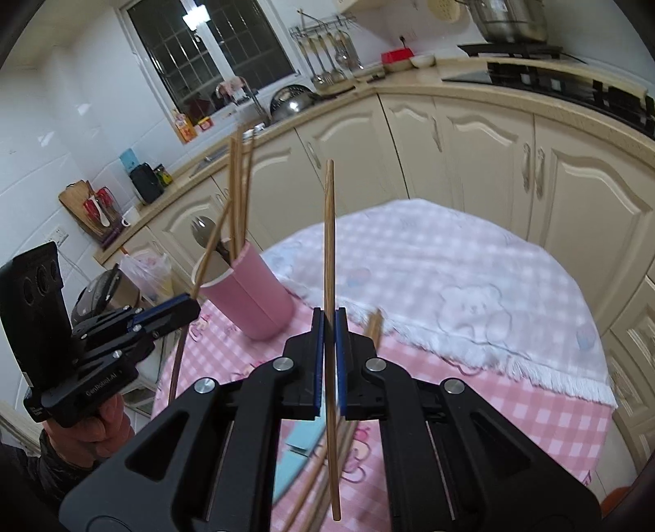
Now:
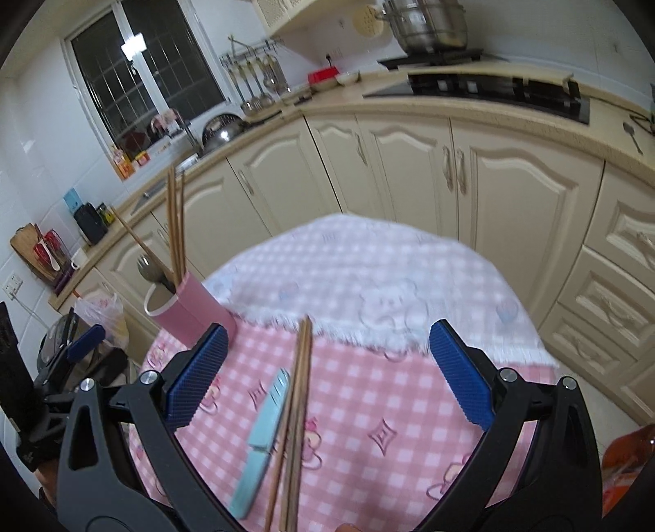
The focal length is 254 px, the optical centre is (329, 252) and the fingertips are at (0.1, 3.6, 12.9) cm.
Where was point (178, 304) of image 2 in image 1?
[232, 278]
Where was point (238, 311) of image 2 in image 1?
[298, 292]
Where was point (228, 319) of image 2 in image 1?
[285, 299]
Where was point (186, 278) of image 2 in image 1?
[245, 249]
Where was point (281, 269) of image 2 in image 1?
[352, 251]
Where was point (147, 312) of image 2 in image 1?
[197, 277]
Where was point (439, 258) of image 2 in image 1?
[525, 264]
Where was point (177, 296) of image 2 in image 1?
[232, 268]
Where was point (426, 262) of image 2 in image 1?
[513, 268]
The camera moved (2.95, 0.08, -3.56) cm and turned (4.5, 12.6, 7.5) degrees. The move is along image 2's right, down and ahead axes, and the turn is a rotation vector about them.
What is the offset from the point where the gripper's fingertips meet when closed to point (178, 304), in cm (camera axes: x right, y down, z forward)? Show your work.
Match in image 1: (232, 278)
Lens distortion: too large to triangulate
Depth ≈ 24.3 cm
Right of the camera ≈ -17.0 cm
Down from the camera ≈ 5.9 cm
From the fingertips = (right, down, depth) − fingertips = (-17.0, 5.9, 24.3) − (0.1, 3.6, 12.9) = (-17.1, 2.3, 11.4) cm
Between the fingers? no
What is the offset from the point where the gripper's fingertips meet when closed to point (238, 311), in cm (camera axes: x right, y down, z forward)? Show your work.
Match in image 1: (298, 292)
Lens distortion: too large to triangulate
Depth ≈ 33.9 cm
Right of the camera ≈ -13.1 cm
Down from the camera ≈ 8.5 cm
From the fingertips = (right, down, depth) − fingertips = (-13.1, 8.5, 33.9) − (0.1, 3.6, 12.9) = (-13.2, 4.9, 21.0) cm
Between the fingers? no
